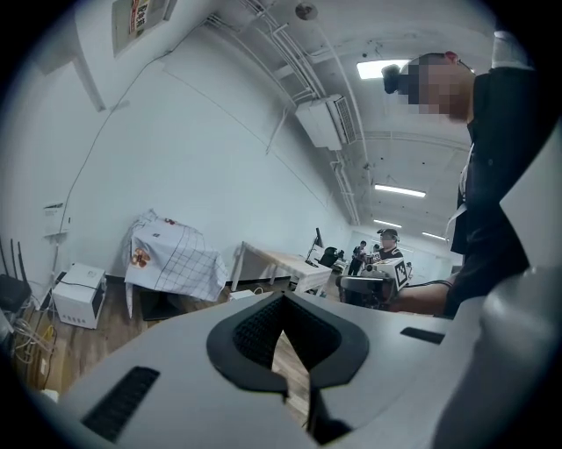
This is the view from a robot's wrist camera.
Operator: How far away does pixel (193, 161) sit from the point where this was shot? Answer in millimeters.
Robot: approximately 1162 mm
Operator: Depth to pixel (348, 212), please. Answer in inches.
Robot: approximately 218.9 in
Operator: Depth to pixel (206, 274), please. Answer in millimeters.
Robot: approximately 936 mm
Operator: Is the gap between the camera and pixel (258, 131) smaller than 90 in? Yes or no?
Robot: yes
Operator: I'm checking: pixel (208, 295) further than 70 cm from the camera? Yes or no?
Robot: yes
